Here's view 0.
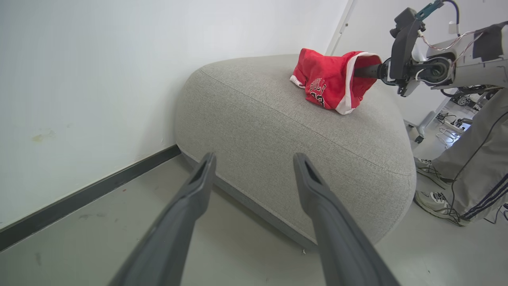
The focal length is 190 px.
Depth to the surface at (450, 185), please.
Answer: 91.8 centimetres
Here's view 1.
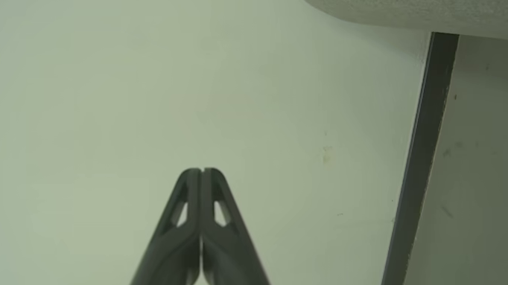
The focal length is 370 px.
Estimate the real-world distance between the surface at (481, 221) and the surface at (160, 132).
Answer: 54.3 centimetres
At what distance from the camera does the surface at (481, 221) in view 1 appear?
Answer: 62.4 centimetres
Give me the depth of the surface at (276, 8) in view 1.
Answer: 55.2 centimetres
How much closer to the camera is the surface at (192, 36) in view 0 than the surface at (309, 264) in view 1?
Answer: 30.2 centimetres
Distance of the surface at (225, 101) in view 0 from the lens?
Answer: 40.6 centimetres
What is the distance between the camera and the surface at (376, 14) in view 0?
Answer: 137.0 centimetres
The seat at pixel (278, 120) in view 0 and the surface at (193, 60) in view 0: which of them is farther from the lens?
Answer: The surface at (193, 60) in view 0
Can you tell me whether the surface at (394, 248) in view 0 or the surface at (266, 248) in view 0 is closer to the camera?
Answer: The surface at (266, 248) in view 0
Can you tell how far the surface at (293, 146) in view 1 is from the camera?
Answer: 64.4 centimetres
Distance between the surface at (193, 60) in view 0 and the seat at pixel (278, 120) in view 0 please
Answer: 30.0 centimetres
